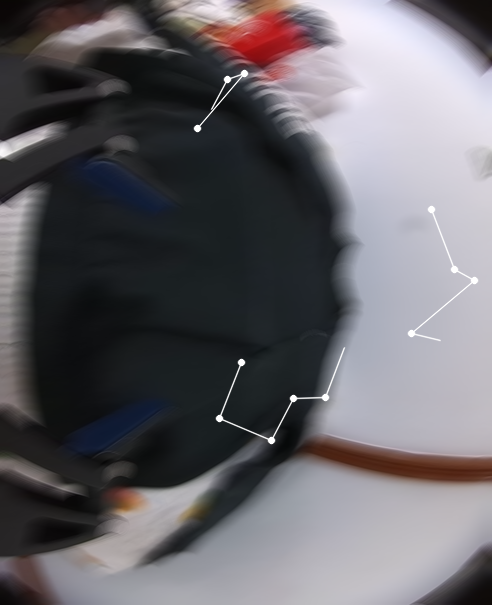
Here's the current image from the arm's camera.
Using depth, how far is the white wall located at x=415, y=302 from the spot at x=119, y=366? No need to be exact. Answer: 55 cm
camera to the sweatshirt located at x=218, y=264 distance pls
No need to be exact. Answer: 24 cm
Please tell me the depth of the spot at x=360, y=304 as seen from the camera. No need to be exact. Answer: 49 cm
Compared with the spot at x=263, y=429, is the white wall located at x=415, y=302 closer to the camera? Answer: No
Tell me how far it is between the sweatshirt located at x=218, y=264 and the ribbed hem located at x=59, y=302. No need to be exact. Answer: 16 cm
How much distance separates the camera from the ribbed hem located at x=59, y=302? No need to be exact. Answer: 14 cm
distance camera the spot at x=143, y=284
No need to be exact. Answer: 19 cm
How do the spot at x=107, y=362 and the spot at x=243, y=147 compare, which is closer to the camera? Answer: The spot at x=107, y=362
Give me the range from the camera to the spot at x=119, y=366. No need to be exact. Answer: 18 cm
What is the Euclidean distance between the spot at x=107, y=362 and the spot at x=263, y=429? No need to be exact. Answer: 23 cm
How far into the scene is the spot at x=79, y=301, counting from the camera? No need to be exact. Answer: 15 cm
